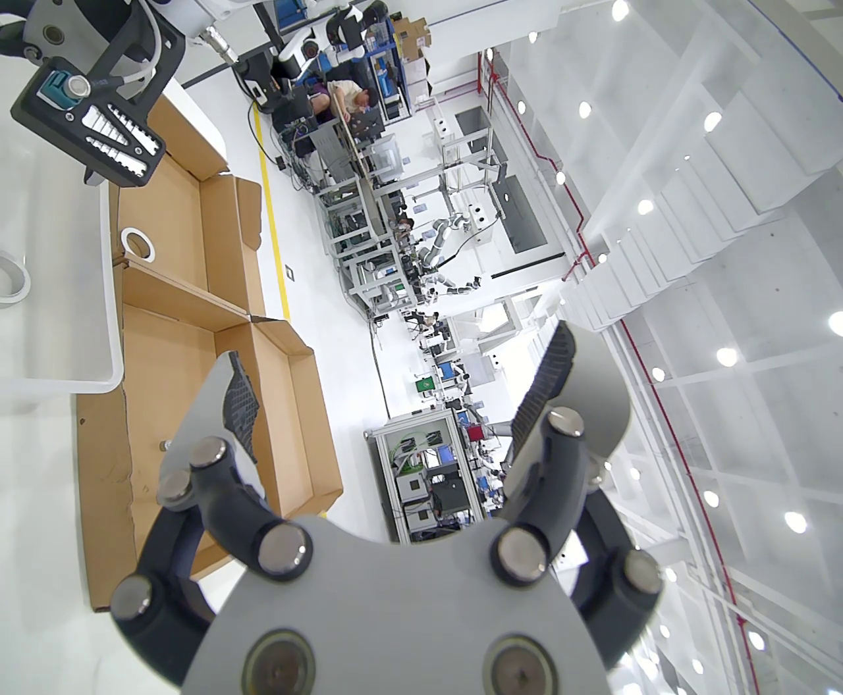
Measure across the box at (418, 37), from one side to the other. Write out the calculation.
Physical size ≈ 40.5 cm
Edges: (396, 42), (430, 35)
Apparent size = √((430 − 396)² + (42 − 35)²) = 35 px
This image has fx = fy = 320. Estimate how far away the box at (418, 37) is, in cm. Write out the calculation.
Depth = focal length × physical size / apparent size = 320 × 40.5 / 35 = 370.3 cm
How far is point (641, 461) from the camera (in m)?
5.79
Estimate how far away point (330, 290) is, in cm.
341.5
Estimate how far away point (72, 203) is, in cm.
33.4
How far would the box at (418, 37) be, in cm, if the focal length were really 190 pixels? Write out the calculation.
Depth = focal length × physical size / apparent size = 190 × 40.5 / 35 = 219.9 cm
